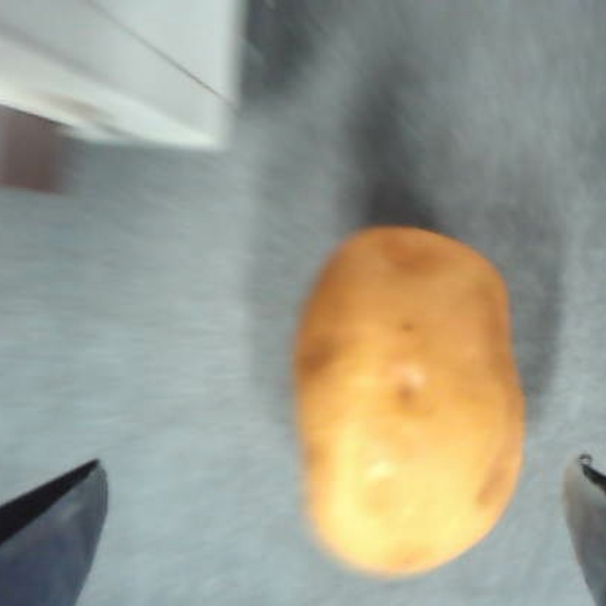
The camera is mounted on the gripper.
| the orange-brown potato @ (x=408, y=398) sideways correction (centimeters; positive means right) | +1.5 |
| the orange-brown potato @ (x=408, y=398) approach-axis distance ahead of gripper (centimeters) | 2.3 |
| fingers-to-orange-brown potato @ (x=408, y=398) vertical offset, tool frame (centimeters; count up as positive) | +0.7 |
